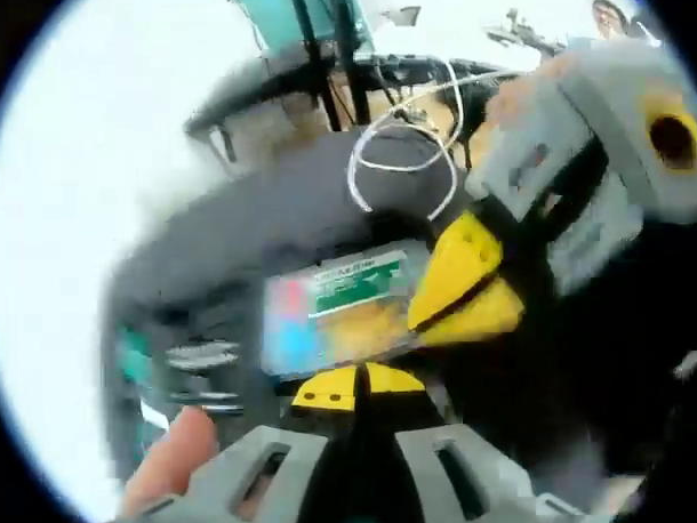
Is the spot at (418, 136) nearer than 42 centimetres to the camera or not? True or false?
True.
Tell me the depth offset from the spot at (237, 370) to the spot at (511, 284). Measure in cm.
Approximately -6.5 centimetres.
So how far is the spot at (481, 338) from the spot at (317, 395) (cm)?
Approximately 7.2 centimetres.
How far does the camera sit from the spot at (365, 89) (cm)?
Approximately 43.7 centimetres.
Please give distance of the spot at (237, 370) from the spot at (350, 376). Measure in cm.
Approximately 9.8 centimetres.
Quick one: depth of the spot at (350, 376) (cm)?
Approximately 9.4 centimetres.
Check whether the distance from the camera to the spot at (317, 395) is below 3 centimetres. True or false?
False.
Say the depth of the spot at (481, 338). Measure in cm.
Approximately 8.9 centimetres.
